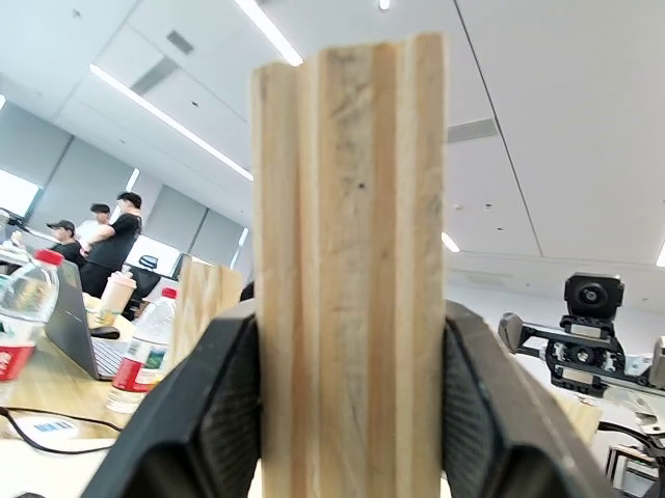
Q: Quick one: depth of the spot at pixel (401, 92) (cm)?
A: 6.8 centimetres.
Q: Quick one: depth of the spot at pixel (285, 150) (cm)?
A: 7.3 centimetres.
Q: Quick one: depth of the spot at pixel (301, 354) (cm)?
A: 7.3 centimetres.
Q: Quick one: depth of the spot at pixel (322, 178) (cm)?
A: 7.0 centimetres.
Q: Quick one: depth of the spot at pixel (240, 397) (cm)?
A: 6.5 centimetres.
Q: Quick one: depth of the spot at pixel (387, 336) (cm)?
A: 7.0 centimetres.
